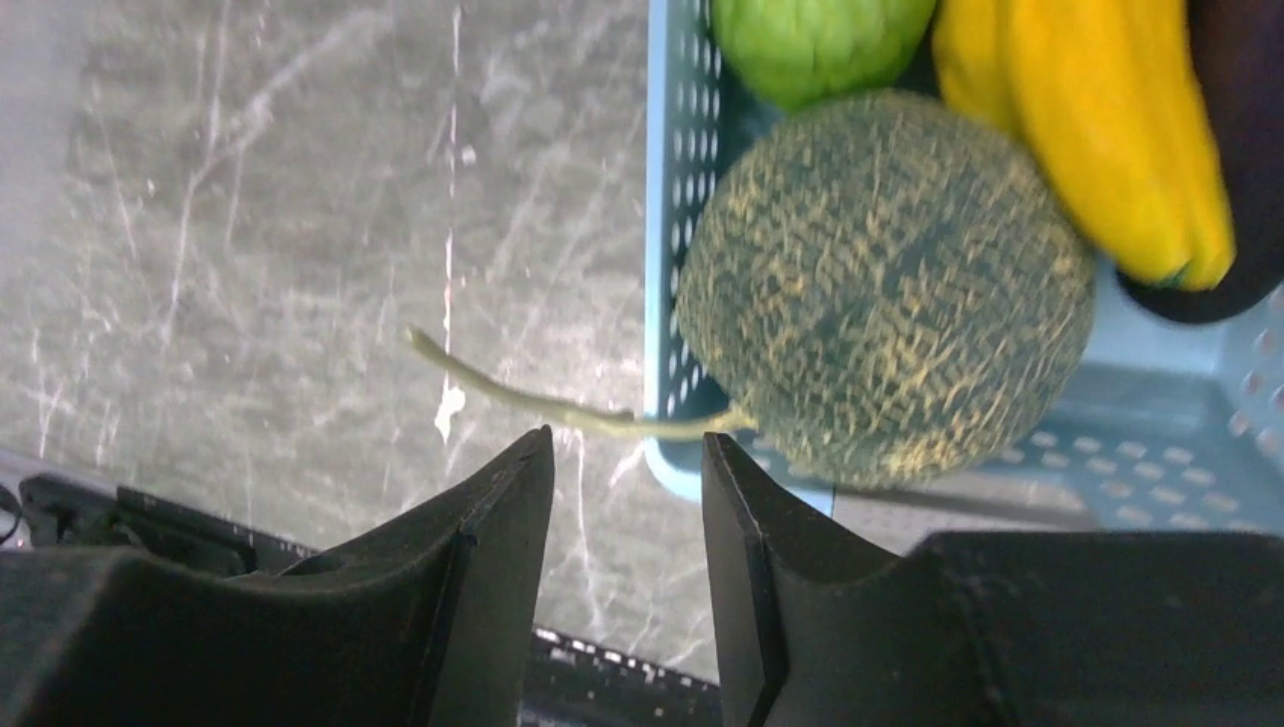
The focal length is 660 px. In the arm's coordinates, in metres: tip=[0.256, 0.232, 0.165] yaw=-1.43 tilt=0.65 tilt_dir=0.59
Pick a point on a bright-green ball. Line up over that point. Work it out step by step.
Bright-green ball: at (819, 37)
Where the gripper would land: (694, 371)
Error right in the picture ≈ 0.029 m
Error up in the picture ≈ 0.096 m
Picture right, in the arm's axes = (cos(yaw), sin(yaw)) = (cos(-1.43), sin(-1.43)) = (0.140, -0.990)
Picture up, in the arm's axes = (-sin(yaw), cos(yaw)) = (0.990, 0.140)
Move = error right × picture right + error up × picture up = 0.029 × (0.140, -0.990) + 0.096 × (0.990, 0.140) = (0.099, -0.015) m
Goal = tip + move = (0.256, 0.232) + (0.099, -0.015) = (0.355, 0.217) m
Distance to move = √(0.099² + (-0.015)²) = 0.100 m
Lined up to begin with (within 0.02 m)? 0.100 ≥ 0.02, so no
